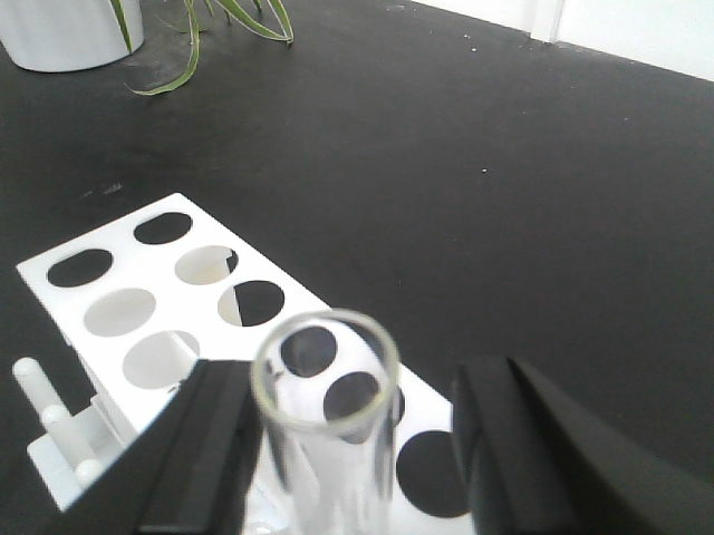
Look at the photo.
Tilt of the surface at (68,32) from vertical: 9°
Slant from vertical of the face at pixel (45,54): 6°
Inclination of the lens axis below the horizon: 43°
